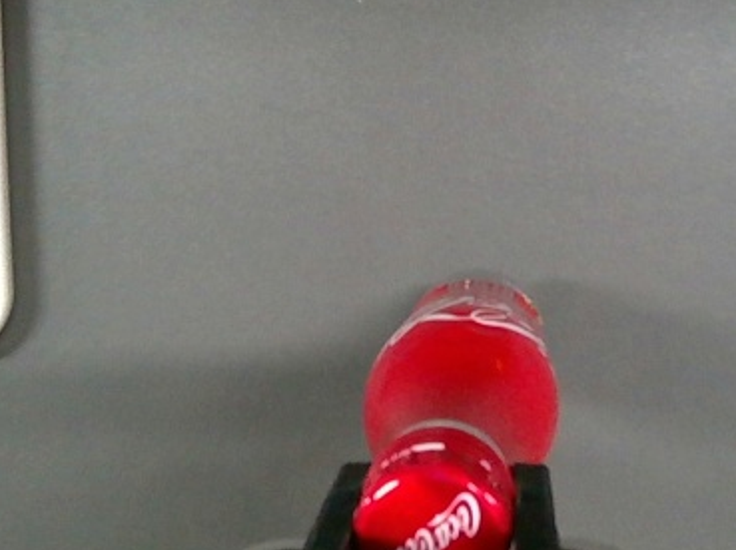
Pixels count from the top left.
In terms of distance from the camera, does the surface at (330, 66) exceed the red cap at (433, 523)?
Yes
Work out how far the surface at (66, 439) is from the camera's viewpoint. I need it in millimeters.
397
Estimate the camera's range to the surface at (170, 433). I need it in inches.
15.3
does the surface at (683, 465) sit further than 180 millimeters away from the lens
Yes
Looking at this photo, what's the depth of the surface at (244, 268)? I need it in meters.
0.372
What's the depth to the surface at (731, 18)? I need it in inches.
12.6
